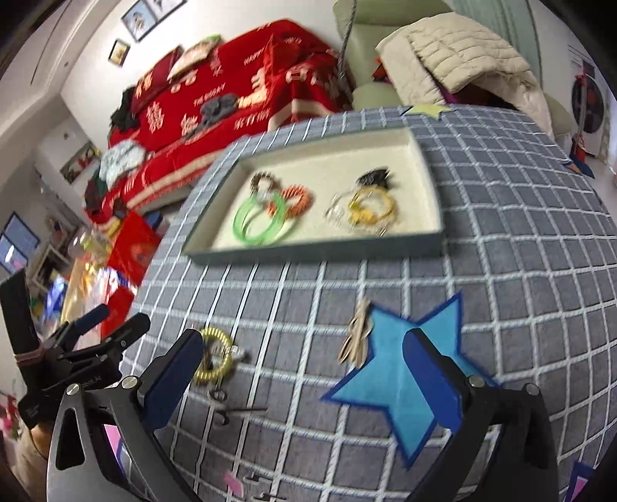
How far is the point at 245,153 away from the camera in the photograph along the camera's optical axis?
46.8cm

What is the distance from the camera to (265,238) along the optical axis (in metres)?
0.262

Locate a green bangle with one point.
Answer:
[262, 224]

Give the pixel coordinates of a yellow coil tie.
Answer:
(216, 359)

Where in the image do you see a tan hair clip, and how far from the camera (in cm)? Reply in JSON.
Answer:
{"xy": [357, 336], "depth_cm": 17.4}

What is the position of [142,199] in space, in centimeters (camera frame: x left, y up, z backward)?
(121.4, 48.8, -146.6)

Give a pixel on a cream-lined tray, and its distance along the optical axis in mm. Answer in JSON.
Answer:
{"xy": [424, 166], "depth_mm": 216}

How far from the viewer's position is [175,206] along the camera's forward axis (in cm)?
161.0

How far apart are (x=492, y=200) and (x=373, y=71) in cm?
97.9

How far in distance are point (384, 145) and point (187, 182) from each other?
4.447ft

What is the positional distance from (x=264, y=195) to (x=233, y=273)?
0.333 feet

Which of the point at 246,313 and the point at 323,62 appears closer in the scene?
the point at 246,313

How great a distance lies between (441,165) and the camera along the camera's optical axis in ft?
0.822

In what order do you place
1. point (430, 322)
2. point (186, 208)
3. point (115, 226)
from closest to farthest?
point (430, 322) → point (186, 208) → point (115, 226)

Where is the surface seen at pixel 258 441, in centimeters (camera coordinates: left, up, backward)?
(3.4, -14.2, -14.9)

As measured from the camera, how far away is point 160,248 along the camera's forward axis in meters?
0.369

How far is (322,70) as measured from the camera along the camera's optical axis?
2.610 feet

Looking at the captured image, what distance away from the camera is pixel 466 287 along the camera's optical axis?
163mm

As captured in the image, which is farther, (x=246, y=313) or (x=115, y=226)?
(x=115, y=226)

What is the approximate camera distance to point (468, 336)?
0.141 m

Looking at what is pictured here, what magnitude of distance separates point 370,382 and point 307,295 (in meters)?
0.096
